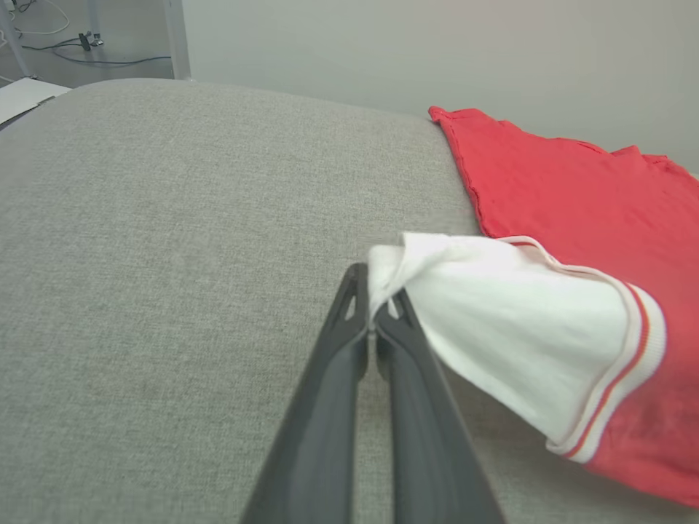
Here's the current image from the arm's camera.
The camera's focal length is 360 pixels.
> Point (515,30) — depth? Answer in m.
0.529 metres
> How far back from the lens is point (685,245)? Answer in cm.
26.9 centimetres
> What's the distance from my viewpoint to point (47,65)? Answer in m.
1.096 metres
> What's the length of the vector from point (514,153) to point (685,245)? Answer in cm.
15.7 centimetres
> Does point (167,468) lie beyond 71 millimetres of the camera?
Yes
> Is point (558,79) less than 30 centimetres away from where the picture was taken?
No
